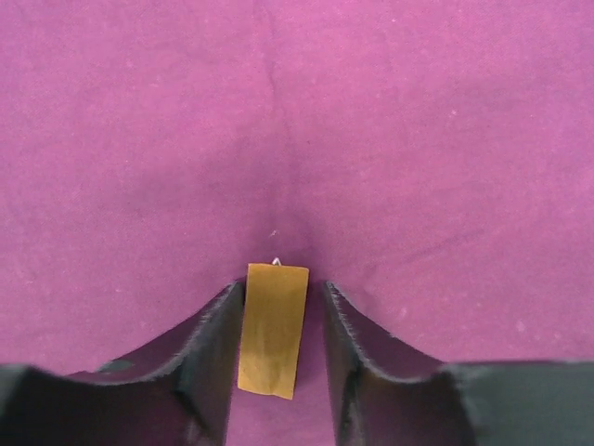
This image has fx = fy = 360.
<question>The spot at pixel (303, 304) — depth in centimeters?</question>
<answer>14.7 centimetres</answer>
<question>Range to the spot at pixel (70, 158) in centimeters?</question>
<answer>13.9 centimetres</answer>
<question>is the spot at pixel (468, 46) closer than 7 centimetres to the camera</question>
<answer>No</answer>
<question>How far away does the spot at pixel (98, 134) sit from the point where this was shot in centimeters?</question>
<answer>13.8 centimetres</answer>
<question>For the log: distance between the spot at pixel (98, 134) and the spot at pixel (35, 179) in centimeters?</question>
<answer>3.1 centimetres</answer>
<question>From this vantage point, how far off is the spot at pixel (194, 210) in centimeters?</question>
<answer>14.3 centimetres</answer>
